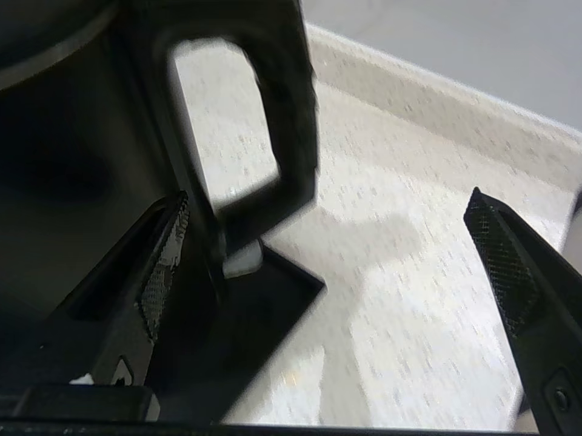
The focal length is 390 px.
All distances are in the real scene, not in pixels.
Measured point to point, the spot at pixel (466, 120) and the spot at pixel (383, 63) are 3 in apart.
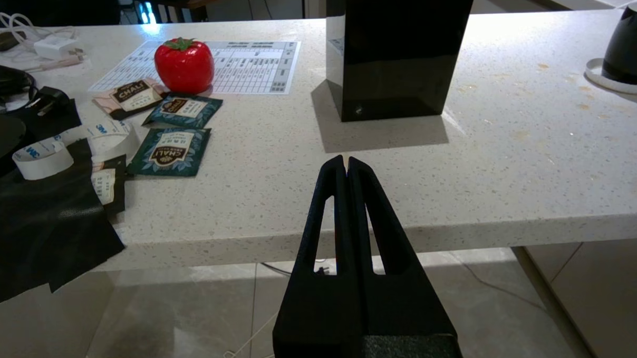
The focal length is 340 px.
Measured point to point, the spot at pixel (303, 200) and the spot at pixel (113, 245) are 7 in apart.
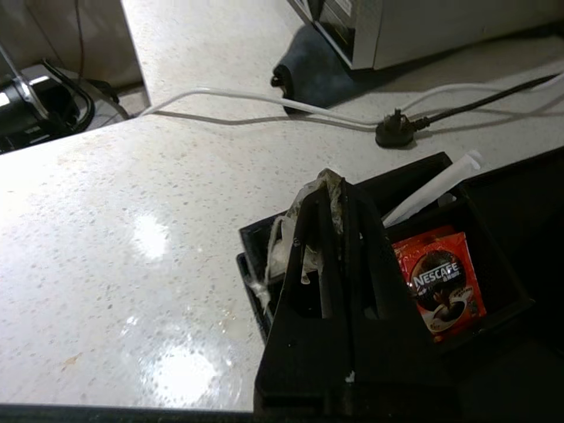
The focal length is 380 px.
Measured point to point, the spot at pixel (207, 91) and the spot at pixel (470, 116) are 12 in apart.
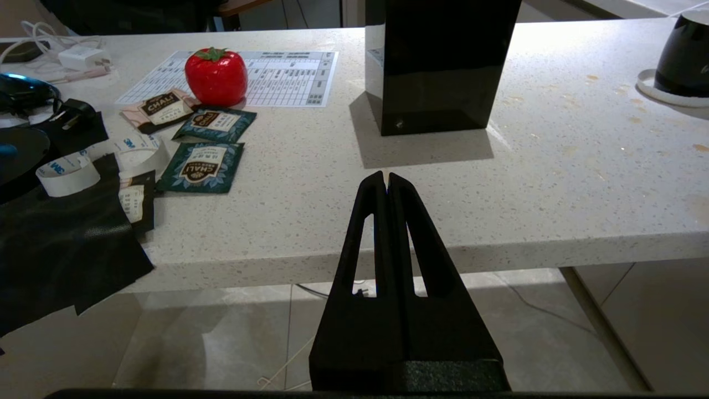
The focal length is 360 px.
Measured point to point, the spot at pixel (622, 73) and the spot at pixel (594, 50) are 4 in apart.
